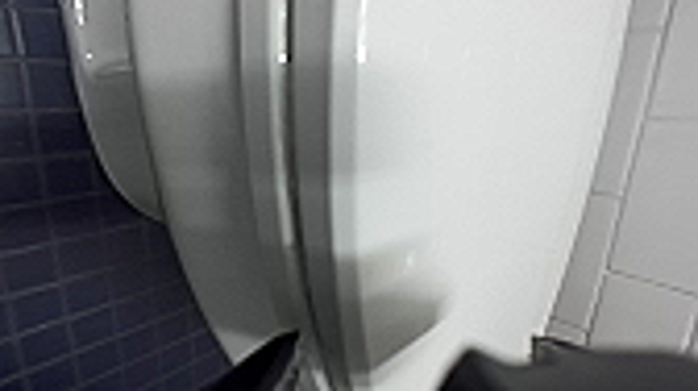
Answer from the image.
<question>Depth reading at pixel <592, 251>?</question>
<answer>The camera is 16.0 inches from pixel <592, 251>.</answer>
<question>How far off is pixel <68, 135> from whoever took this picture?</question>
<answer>16.8 inches.</answer>
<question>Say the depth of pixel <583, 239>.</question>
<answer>It's roughly 16.1 inches from the lens.</answer>
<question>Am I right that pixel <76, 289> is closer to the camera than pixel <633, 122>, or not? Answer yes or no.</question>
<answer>no</answer>
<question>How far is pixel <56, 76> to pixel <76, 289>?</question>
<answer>9.9 inches</answer>
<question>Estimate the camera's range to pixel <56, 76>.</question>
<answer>Approximately 16.1 inches.</answer>
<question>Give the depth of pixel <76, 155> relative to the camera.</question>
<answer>About 17.2 inches from the camera.</answer>
